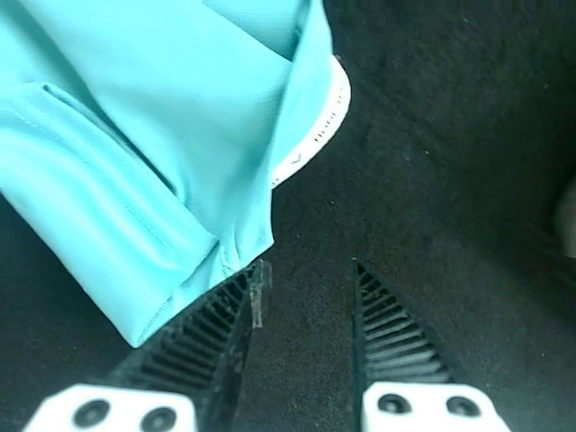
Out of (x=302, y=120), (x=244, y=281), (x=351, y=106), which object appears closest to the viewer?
(x=244, y=281)

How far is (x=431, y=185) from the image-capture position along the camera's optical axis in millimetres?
216

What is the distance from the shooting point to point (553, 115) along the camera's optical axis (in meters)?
0.22

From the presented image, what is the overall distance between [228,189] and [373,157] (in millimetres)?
77

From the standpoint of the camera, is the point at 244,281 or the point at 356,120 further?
the point at 356,120

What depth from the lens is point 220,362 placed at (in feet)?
0.30

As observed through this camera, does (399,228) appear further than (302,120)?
Yes

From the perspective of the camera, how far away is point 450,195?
0.714ft

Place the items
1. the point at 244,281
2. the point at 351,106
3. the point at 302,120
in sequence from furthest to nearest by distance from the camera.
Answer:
the point at 351,106, the point at 302,120, the point at 244,281

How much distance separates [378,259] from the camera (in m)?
0.22

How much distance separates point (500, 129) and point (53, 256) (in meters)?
0.24

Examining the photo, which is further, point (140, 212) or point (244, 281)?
point (140, 212)

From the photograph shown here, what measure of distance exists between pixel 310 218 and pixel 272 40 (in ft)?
0.29

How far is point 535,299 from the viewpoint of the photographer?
0.23 m

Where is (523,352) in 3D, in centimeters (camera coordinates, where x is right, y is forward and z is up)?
(13.7, 23.4, -8.2)

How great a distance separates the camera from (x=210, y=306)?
109mm

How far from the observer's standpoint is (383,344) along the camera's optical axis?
0.09 metres

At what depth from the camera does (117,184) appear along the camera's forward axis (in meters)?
0.19

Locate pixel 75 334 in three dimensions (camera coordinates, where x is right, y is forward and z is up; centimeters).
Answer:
(-10.5, 20.7, -6.3)

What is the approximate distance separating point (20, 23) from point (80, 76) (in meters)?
0.04

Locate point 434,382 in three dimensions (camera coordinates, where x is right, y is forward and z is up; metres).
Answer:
(0.030, 0.083, -0.035)

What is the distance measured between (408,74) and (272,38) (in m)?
0.07

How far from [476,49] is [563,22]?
51 millimetres
